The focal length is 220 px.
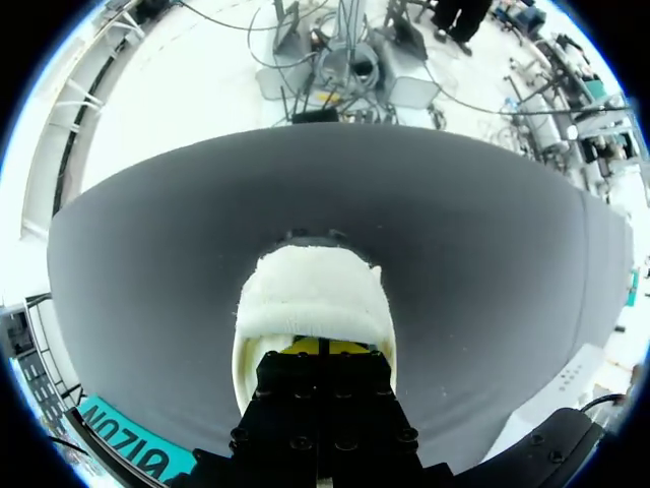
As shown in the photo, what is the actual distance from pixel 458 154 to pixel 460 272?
0.115 m

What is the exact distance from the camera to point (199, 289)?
0.163 metres

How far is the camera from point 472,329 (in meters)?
0.168

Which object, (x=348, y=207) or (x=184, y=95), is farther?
(x=184, y=95)

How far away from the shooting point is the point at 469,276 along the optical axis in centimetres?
16.7

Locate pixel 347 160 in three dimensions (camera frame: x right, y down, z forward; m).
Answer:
(0.018, -0.073, 0.165)

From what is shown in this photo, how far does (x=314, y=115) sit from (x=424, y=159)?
80.3 centimetres

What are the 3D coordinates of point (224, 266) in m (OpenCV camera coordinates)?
(-0.083, 0.014, 0.163)

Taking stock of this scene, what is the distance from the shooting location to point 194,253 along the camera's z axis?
163mm

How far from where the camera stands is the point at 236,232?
0.163 meters

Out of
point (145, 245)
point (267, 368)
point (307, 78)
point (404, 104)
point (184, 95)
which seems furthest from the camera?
point (184, 95)

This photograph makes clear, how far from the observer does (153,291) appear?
163 millimetres

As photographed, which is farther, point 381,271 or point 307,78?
point 307,78

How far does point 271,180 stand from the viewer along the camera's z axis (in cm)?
16.4

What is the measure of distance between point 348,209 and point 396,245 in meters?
0.047

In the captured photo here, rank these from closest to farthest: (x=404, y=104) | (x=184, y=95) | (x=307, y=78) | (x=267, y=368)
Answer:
(x=267, y=368) < (x=307, y=78) < (x=404, y=104) < (x=184, y=95)

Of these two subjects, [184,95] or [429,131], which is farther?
[184,95]

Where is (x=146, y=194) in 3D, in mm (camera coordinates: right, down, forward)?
(-188, -57, 161)

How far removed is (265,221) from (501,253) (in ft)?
0.757

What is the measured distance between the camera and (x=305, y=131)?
0.537 feet

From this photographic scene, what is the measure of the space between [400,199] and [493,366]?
229mm

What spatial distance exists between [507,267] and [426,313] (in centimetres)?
11.3

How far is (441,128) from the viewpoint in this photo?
927mm
